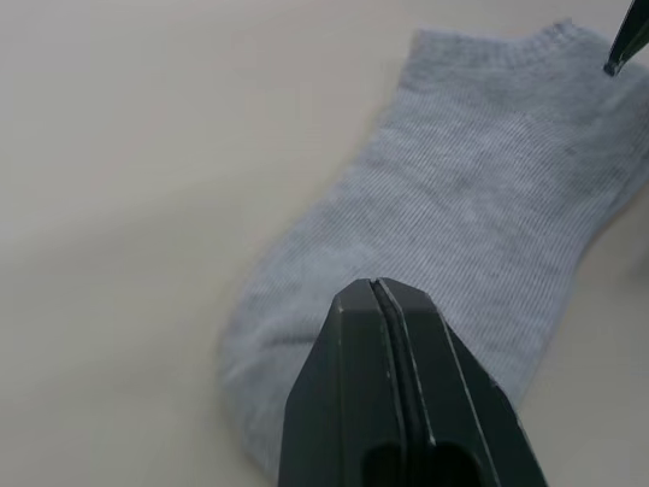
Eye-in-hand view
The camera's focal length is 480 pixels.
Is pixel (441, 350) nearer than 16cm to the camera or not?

yep

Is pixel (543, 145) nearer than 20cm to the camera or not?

yep

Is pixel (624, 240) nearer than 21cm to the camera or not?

yep

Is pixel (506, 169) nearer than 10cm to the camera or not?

nope

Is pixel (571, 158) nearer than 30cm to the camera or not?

yep

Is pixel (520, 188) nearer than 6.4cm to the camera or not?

nope

